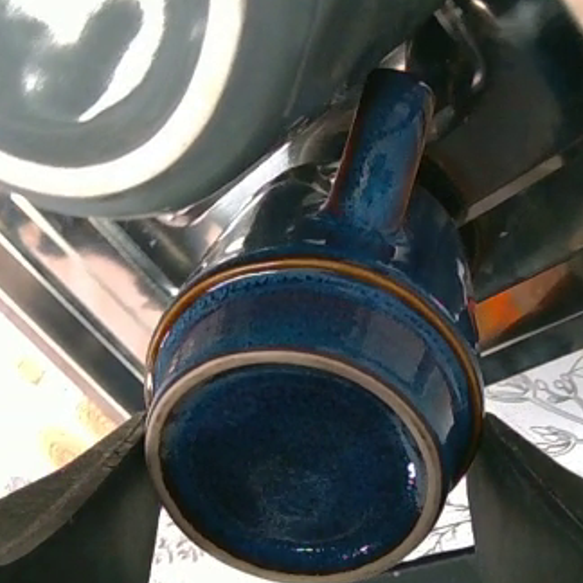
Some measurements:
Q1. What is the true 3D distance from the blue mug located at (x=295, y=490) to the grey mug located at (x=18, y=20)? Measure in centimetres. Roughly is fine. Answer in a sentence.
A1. The distance of the blue mug located at (x=295, y=490) from the grey mug located at (x=18, y=20) is about 8 cm.

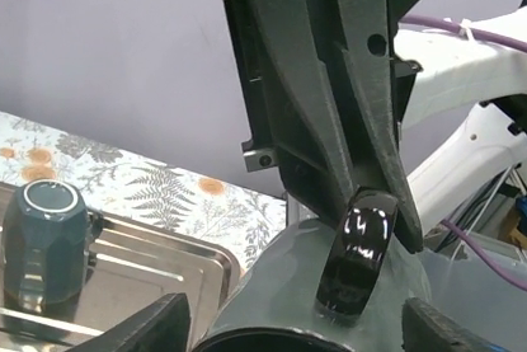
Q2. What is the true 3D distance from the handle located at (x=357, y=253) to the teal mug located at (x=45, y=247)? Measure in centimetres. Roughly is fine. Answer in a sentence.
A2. The distance of the handle located at (x=357, y=253) from the teal mug located at (x=45, y=247) is about 41 cm.

